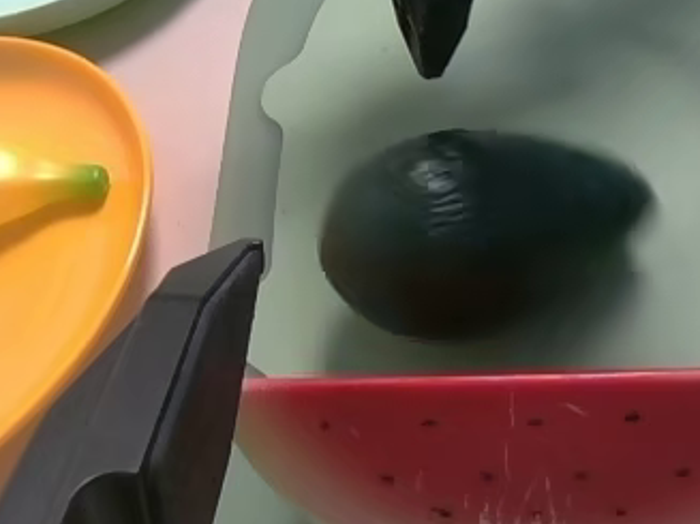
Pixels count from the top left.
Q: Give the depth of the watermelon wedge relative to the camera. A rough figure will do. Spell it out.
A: One hundred fifty-one millimetres
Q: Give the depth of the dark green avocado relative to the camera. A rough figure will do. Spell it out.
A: Two hundred twenty-eight millimetres
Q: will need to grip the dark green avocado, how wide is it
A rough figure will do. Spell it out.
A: Fifty-nine millimetres
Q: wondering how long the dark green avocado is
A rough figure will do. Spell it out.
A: Ninety millimetres
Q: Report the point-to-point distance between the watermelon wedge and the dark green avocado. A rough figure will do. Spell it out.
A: Eighty-nine millimetres
